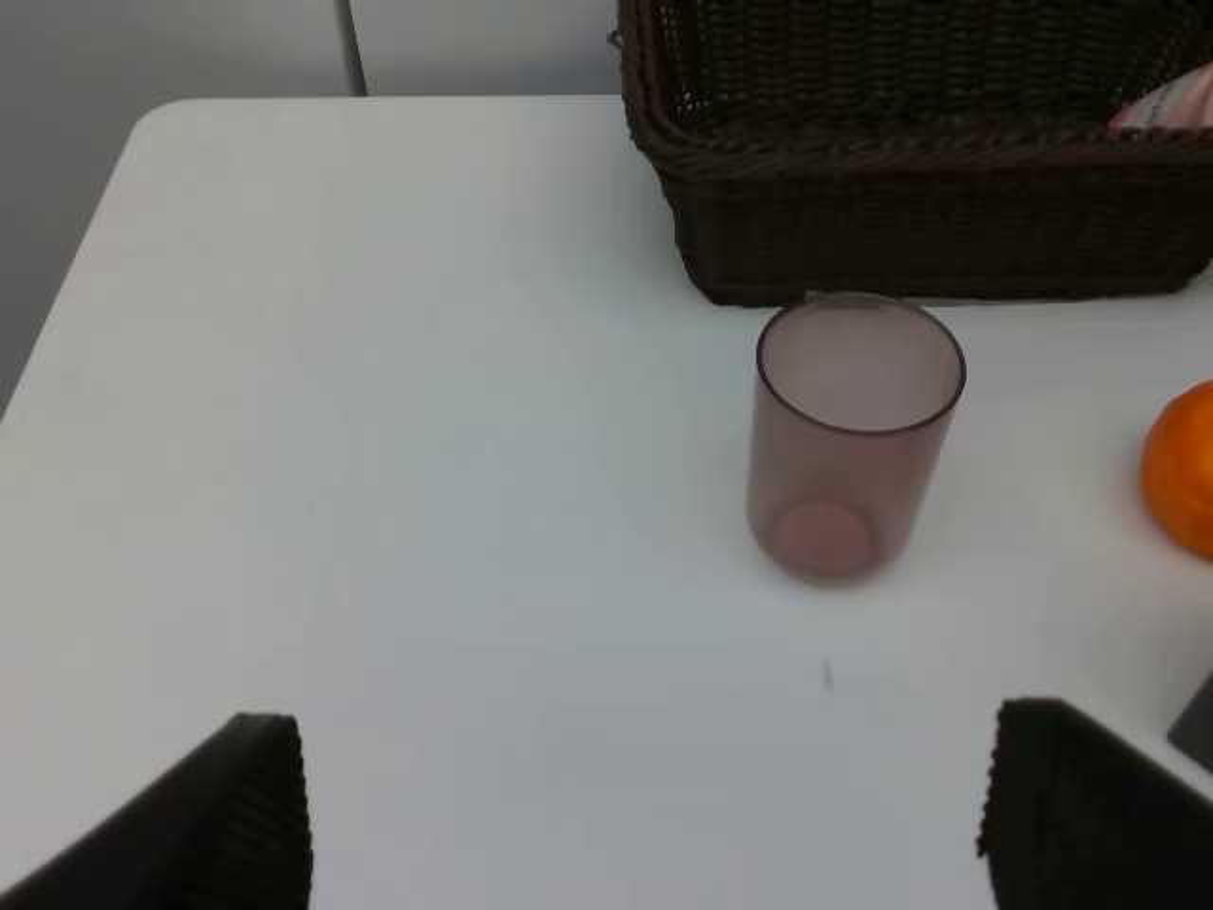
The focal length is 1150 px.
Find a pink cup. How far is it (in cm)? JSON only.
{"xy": [853, 436], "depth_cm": 36.3}
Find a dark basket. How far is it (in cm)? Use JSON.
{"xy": [910, 228], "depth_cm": 49.2}
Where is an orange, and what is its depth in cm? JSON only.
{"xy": [1185, 465], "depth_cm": 43.0}
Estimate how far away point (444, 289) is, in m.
0.545
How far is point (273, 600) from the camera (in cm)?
43.5
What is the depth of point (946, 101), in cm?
61.6
